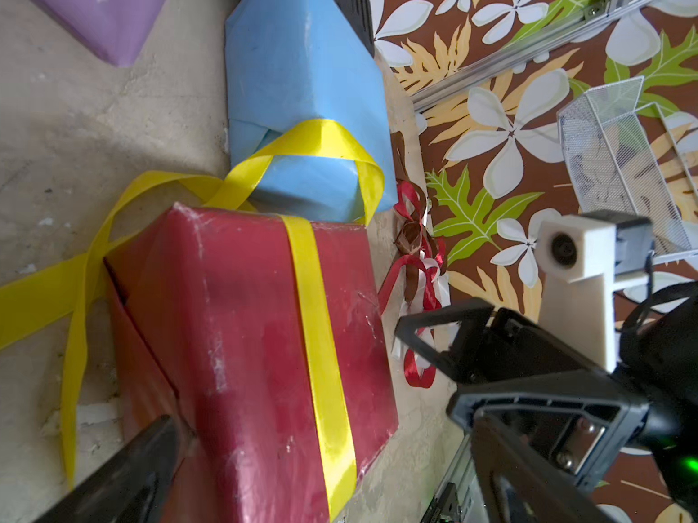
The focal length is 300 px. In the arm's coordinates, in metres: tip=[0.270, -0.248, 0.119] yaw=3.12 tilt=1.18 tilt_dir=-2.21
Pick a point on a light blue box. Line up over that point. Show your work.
Light blue box: pixel (303, 72)
Going straight down, the gripper lands at: (267, 428)
Error right in the picture ≈ 0.009 m
Error up in the picture ≈ 0.181 m
Picture right, in the arm's axes = (cos(yaw), sin(yaw)) = (cos(3.12), sin(3.12)) = (-1.000, 0.022)
Picture up, in the arm's axes = (-sin(yaw), cos(yaw)) = (-0.022, -1.000)
Move = error right * picture right + error up * picture up = 0.009 * (-1.000, 0.022) + 0.181 * (-0.022, -1.000) = (-0.013, -0.181) m
Target = tip + move = (0.270, -0.248) + (-0.013, -0.181) = (0.257, -0.429) m
Length of the move = sqrt((-0.013)^2 + (-0.181)^2) = 0.181 m
Lined up before the move (within 0.02 m)? 0.181 >= 0.02, so no
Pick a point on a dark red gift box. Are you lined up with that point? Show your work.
Dark red gift box: pixel (202, 296)
Going straight down, the gripper lands at: (267, 428)
Error right in the picture ≈ -0.033 m
Error up in the picture ≈ 0.039 m
Picture right, in the arm's axes = (cos(yaw), sin(yaw)) = (cos(3.12), sin(3.12)) = (-1.000, 0.022)
Picture up, in the arm's axes = (-sin(yaw), cos(yaw)) = (-0.022, -1.000)
Move = error right * picture right + error up * picture up = -0.033 * (-1.000, 0.022) + 0.039 * (-0.022, -1.000) = (0.032, -0.040) m
Target = tip + move = (0.270, -0.248) + (0.032, -0.040) = (0.302, -0.288) m
Length of the move = sqrt(0.032^2 + (-0.040)^2) = 0.051 m
Lined up (within 0.02 m)? 0.051 >= 0.02, so no
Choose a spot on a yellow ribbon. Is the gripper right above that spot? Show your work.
Yellow ribbon: pixel (49, 294)
Going straight down, the gripper lands at: (267, 428)
Error right in the picture ≈ -0.056 m
Error up in the picture ≈ 0.048 m
Picture right, in the arm's axes = (cos(yaw), sin(yaw)) = (cos(3.12), sin(3.12)) = (-1.000, 0.022)
Picture up, in the arm's axes = (-sin(yaw), cos(yaw)) = (-0.022, -1.000)
Move = error right * picture right + error up * picture up = -0.056 * (-1.000, 0.022) + 0.048 * (-0.022, -1.000) = (0.055, -0.049) m
Target = tip + move = (0.270, -0.248) + (0.055, -0.049) = (0.325, -0.297) m
Length of the move = sqrt(0.055^2 + (-0.049)^2) = 0.074 m
Lined up (within 0.02 m)? 0.074 >= 0.02, so no
